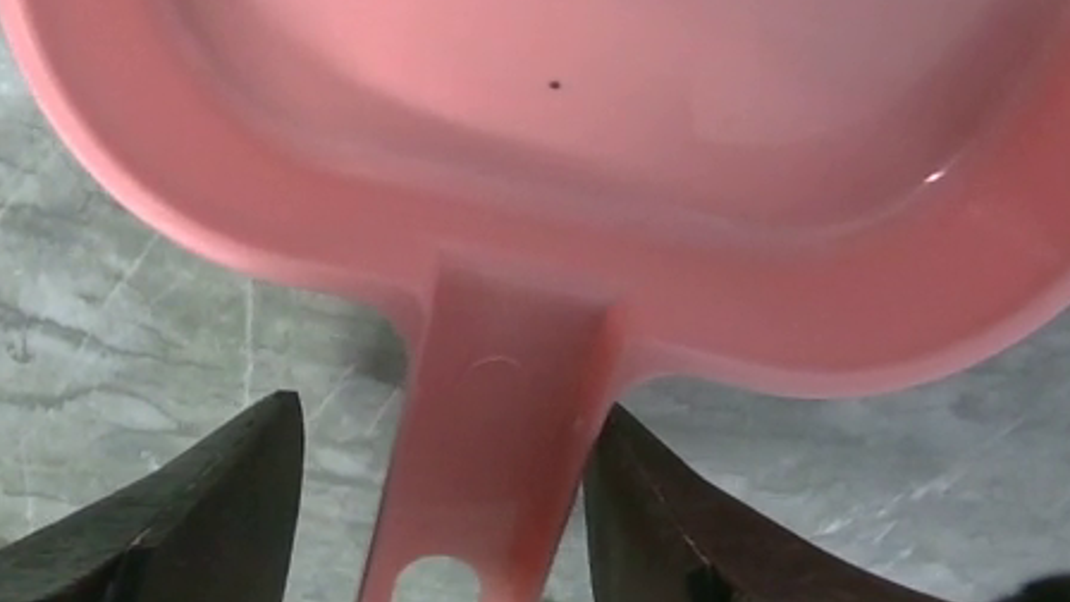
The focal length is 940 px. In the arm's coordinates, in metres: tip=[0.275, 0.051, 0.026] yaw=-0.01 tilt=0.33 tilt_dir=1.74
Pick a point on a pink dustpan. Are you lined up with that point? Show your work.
Pink dustpan: at (775, 60)
Where the gripper would land: (438, 417)
Error right in the image ≈ 0.046 m
Error up in the image ≈ 0.053 m
Image right, in the arm's axes = (cos(yaw), sin(yaw)) = (cos(-0.01), sin(-0.01)) = (1.000, -0.010)
Image up, in the arm's axes = (-sin(yaw), cos(yaw)) = (0.010, 1.000)
Move = error right × image right + error up × image up = 0.046 × (1.000, -0.010) + 0.053 × (0.010, 1.000) = (0.047, 0.053) m
New position = tip + move = (0.275, 0.051) + (0.047, 0.053) = (0.322, 0.104) m
Distance to move = √(0.047² + 0.053²) = 0.071 m
Lined up (within 0.02 m)? 0.071 ≥ 0.02, so no
